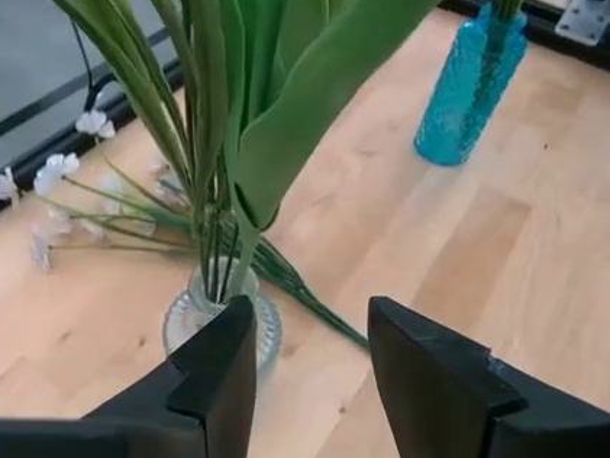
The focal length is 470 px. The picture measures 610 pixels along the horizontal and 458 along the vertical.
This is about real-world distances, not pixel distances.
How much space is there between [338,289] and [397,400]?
10.83 inches

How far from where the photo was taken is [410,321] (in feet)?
0.301

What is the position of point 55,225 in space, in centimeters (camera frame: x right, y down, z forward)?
(-19.4, -0.3, 35.0)

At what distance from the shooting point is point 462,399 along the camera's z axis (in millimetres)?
65

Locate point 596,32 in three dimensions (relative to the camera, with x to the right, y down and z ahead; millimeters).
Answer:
(364, -247, 626)

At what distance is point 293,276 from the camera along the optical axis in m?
0.356

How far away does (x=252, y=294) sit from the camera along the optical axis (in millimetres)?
207

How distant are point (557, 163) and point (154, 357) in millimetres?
430

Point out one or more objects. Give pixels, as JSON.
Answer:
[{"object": "clear glass vase", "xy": [190, 321]}]

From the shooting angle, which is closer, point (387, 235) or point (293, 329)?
point (293, 329)

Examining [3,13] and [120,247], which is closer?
[120,247]

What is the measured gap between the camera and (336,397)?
0.309 meters

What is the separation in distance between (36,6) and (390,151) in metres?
2.397

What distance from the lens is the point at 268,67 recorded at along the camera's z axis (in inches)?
3.92

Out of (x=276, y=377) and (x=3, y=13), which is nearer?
(x=276, y=377)

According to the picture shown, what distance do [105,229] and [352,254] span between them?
198 mm

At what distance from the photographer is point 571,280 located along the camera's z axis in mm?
400

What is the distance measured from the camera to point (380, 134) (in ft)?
1.599
